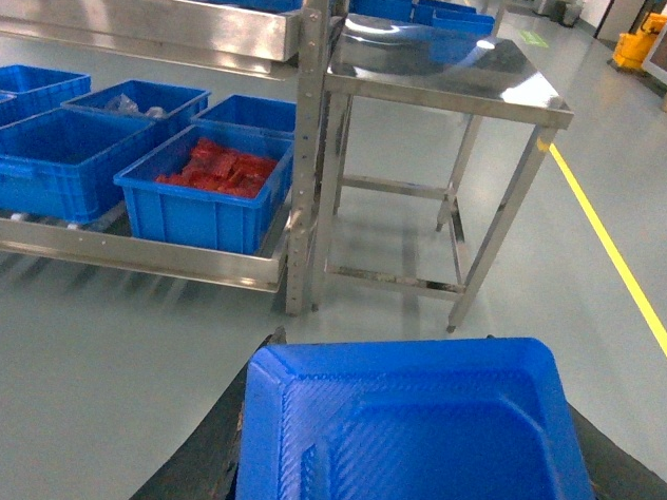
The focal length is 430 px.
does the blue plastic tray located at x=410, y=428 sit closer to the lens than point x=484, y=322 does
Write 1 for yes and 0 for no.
1
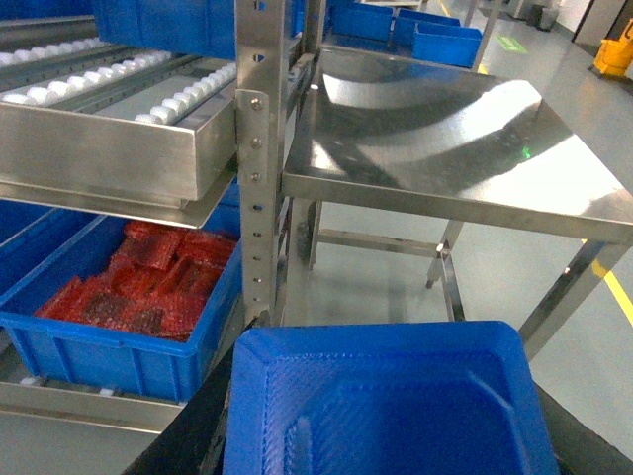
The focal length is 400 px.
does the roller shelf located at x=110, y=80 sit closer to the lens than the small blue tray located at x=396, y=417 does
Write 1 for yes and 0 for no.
0
